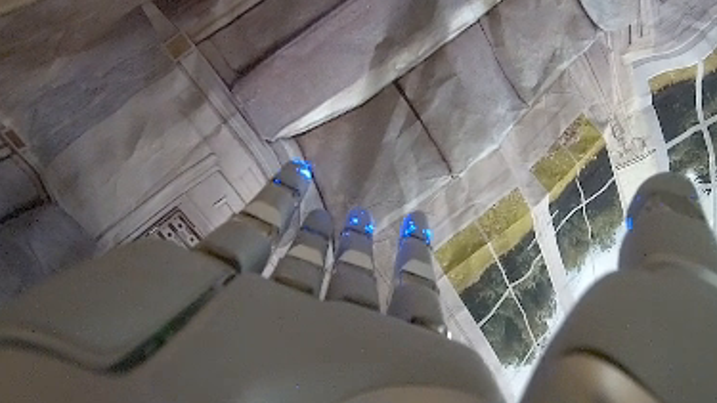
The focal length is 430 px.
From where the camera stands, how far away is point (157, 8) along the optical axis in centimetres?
48.9

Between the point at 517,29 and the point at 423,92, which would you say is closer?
the point at 423,92

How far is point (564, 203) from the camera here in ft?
2.112

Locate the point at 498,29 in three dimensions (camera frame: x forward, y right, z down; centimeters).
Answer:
(62.4, 21.1, -23.9)

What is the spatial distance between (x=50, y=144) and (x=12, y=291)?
0.178 metres

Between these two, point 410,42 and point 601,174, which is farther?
point 601,174

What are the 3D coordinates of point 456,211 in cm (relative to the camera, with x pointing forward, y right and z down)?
(58.4, 13.7, 1.2)

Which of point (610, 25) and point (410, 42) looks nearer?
point (410, 42)

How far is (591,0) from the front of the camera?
0.647 meters

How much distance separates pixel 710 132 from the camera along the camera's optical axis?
72.2 centimetres

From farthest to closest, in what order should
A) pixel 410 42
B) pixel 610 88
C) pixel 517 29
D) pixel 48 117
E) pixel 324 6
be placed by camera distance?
pixel 610 88 > pixel 517 29 > pixel 410 42 > pixel 324 6 > pixel 48 117

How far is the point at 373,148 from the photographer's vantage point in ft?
1.905

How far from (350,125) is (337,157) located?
0.146 ft

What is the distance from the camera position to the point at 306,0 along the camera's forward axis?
0.511m

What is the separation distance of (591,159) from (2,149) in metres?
0.747

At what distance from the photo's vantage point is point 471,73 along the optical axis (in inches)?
22.85

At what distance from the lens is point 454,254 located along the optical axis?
1.927 ft

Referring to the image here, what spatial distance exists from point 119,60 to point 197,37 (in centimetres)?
8.1

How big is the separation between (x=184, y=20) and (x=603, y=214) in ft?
2.211

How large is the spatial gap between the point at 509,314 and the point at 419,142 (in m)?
0.279

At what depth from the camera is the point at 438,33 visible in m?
0.566

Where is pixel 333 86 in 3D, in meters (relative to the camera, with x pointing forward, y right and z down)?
(0.556, -0.030, -0.136)

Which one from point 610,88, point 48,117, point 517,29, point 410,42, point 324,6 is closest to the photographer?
point 48,117
